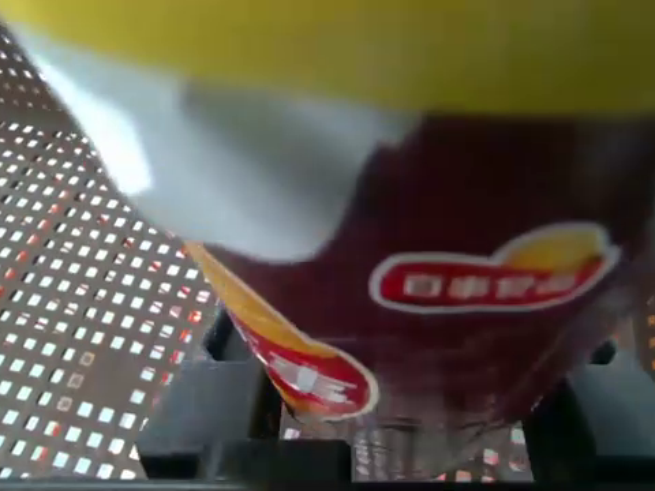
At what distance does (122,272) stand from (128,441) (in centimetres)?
8.7

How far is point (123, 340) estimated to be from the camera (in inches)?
8.89

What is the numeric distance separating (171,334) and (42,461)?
7.3 centimetres

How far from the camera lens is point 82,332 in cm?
23.0

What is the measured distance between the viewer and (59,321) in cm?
23.2

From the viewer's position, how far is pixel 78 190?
0.892 feet

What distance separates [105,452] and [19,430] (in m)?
0.04

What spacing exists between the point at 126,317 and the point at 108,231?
55mm

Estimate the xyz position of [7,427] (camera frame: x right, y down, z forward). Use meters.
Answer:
(-0.144, 0.082, 0.207)

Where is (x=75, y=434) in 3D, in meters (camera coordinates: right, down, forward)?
(-0.113, 0.085, 0.205)

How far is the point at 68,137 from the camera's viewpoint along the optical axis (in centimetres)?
28.7

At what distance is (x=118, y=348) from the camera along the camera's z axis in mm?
224

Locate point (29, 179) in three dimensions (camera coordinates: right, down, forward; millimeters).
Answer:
(-178, -40, 276)

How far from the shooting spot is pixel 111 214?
26.3cm

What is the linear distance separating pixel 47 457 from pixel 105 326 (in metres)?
0.06

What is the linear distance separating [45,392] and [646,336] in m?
0.28

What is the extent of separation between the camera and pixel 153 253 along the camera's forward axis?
0.25 meters

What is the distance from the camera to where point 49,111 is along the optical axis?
295mm
